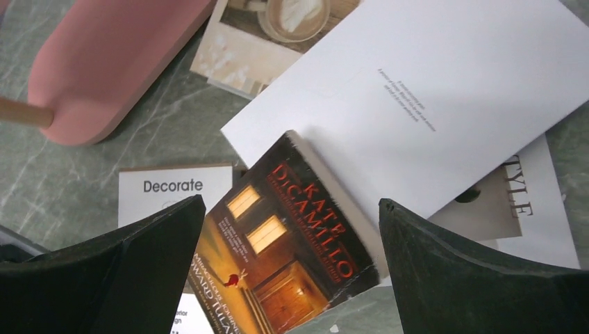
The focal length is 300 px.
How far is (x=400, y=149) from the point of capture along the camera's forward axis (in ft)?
0.804

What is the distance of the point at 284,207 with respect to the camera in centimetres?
24.4

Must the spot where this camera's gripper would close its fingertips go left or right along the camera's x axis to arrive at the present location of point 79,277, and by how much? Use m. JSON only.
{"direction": "left", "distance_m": 0.044}

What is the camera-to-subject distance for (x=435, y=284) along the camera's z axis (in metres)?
0.086

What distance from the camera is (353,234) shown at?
0.213 m

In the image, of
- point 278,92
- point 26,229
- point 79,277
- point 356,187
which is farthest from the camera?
point 26,229

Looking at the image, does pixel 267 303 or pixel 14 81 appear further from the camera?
pixel 14 81

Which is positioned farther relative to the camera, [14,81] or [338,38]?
[14,81]

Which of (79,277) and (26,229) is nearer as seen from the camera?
(79,277)

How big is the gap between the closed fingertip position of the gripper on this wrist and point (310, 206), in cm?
8.4

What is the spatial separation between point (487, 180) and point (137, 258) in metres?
0.277

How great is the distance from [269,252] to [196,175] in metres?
0.139

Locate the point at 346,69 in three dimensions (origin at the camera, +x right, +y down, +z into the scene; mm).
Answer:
(40, -82, 259)

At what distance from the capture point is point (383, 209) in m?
0.142

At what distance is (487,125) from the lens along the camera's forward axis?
23.1 cm

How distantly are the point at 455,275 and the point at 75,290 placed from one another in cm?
8.9

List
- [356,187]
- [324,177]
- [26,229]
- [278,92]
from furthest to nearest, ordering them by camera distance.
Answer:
[26,229], [278,92], [356,187], [324,177]

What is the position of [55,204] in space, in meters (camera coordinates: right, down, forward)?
(-0.372, 0.059, 0.453)

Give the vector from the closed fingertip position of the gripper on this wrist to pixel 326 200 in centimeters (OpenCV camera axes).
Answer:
(2.5, 0.7, 7.4)

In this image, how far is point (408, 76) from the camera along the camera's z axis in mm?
247

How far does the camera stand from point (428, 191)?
239 mm

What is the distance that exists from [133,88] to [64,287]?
396 mm

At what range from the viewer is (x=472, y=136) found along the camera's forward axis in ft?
0.766

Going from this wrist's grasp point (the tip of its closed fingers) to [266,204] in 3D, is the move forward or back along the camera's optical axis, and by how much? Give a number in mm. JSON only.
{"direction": "forward", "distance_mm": 104}

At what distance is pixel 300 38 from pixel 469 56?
0.527 ft

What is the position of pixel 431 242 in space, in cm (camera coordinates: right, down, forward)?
(3.9, 2.3, 8.9)

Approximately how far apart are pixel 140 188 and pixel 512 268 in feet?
1.243
